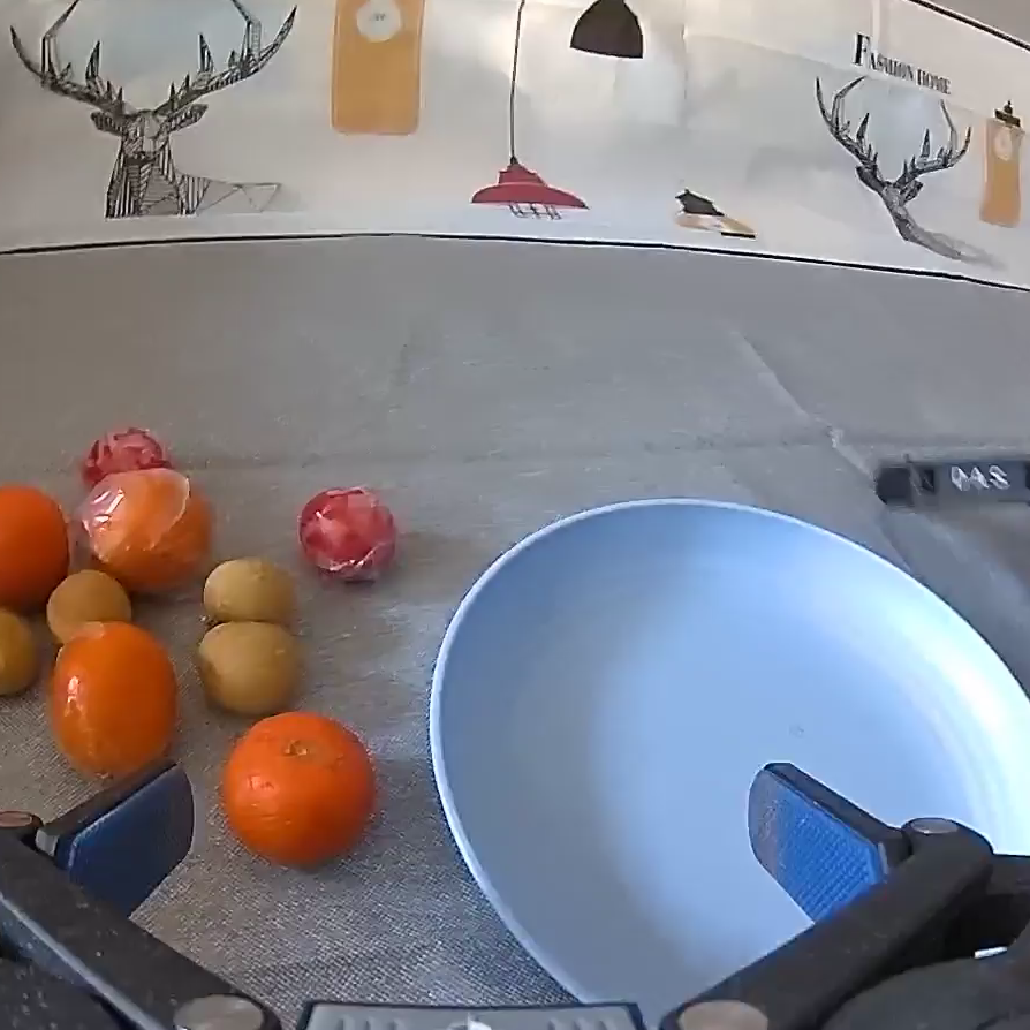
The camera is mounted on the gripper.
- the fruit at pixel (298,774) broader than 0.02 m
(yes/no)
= Yes.
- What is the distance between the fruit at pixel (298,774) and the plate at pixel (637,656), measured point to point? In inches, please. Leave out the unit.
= 4.7
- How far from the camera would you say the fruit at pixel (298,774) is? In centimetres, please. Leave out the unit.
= 19.2
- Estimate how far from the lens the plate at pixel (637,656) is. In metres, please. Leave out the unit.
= 0.266
